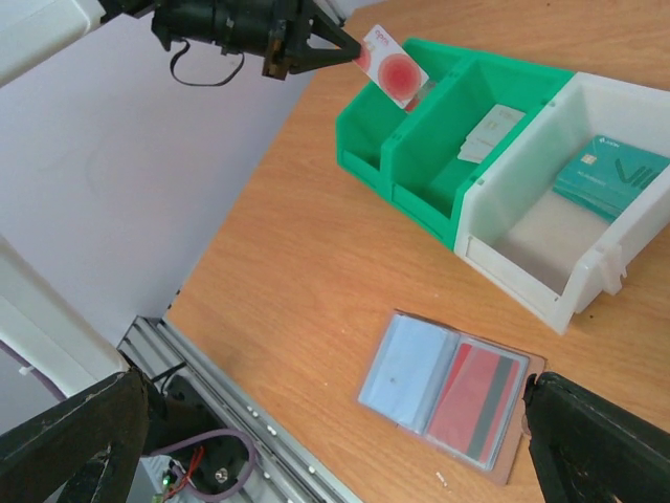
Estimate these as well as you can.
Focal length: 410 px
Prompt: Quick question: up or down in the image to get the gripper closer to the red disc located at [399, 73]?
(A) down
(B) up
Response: B

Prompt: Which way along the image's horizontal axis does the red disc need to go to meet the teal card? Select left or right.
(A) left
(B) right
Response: B

